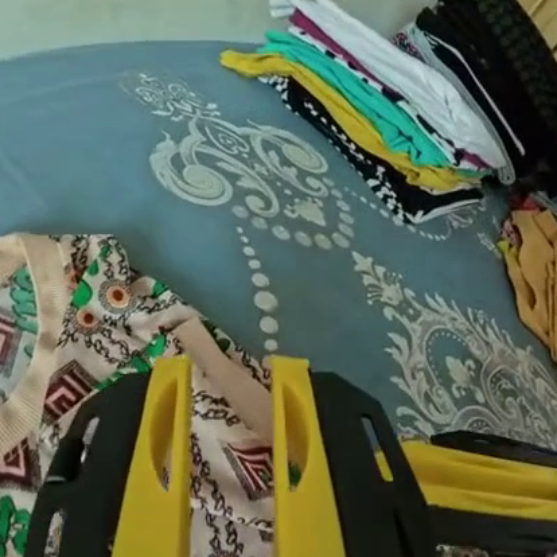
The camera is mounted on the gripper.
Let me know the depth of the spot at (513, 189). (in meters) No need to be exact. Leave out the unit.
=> 0.95
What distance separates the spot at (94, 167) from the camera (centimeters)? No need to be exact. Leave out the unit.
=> 37
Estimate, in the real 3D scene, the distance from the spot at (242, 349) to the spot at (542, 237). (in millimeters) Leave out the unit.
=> 795
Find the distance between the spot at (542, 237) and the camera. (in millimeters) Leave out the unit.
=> 762
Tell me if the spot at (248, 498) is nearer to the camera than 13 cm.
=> no
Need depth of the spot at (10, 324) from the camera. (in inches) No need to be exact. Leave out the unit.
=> 9
